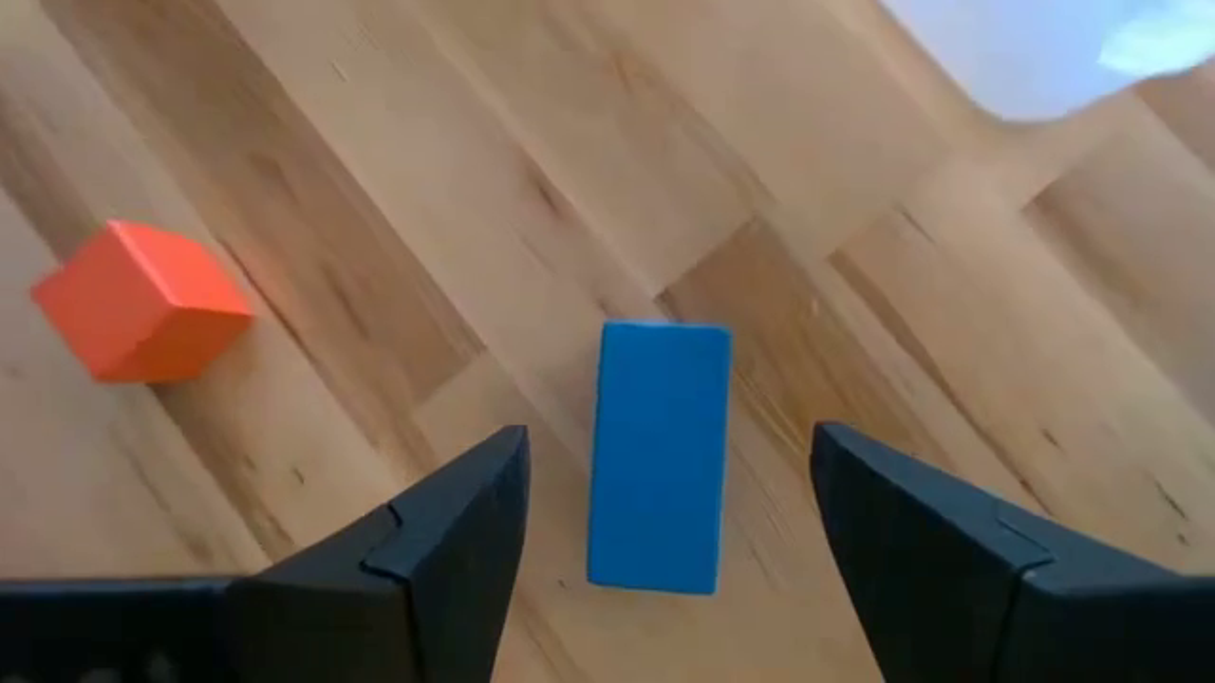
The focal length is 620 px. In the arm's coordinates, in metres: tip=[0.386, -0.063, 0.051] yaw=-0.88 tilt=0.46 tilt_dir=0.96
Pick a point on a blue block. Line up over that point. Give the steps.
Blue block: at (665, 361)
Where the gripper would land: (681, 436)
Gap right in the picture ≈ -0.003 m
Gap up in the picture ≈ 0.017 m
Picture right, in the arm's axes = (cos(yaw), sin(yaw)) = (cos(-0.88), sin(-0.88)) = (0.637, -0.771)
Picture up, in the arm's axes = (-sin(yaw), cos(yaw)) = (0.771, 0.637)
Move = gap right * picture right + gap up * picture up = -0.003 * (0.637, -0.771) + 0.017 * (0.771, 0.637) = (0.011, 0.013) m
New position = tip + move = (0.386, -0.063) + (0.011, 0.013) = (0.397, -0.050) m
Distance to move = sqrt(0.011^2 + 0.013^2) = 0.017 m
Lined up before moving (within 0.02 m)? 0.017 < 0.02, so yes
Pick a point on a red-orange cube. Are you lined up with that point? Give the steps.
Red-orange cube: at (145, 306)
Where the gripper would land: (681, 436)
Gap right in the picture ≈ -0.133 m
Gap up in the picture ≈ 0.031 m
Picture right, in the arm's axes = (cos(yaw), sin(yaw)) = (cos(-0.88), sin(-0.88)) = (0.637, -0.771)
Picture up, in the arm's axes = (-sin(yaw), cos(yaw)) = (0.771, 0.637)
Move = gap right * picture right + gap up * picture up = -0.133 * (0.637, -0.771) + 0.031 * (0.771, 0.637) = (-0.061, 0.122) m
New position = tip + move = (0.386, -0.063) + (-0.061, 0.122) = (0.325, 0.059) m
Distance to move = sqrt((-0.061)^2 + 0.122^2) = 0.136 m
Lined up (within 0.02 m)? 0.136 >= 0.02, so no
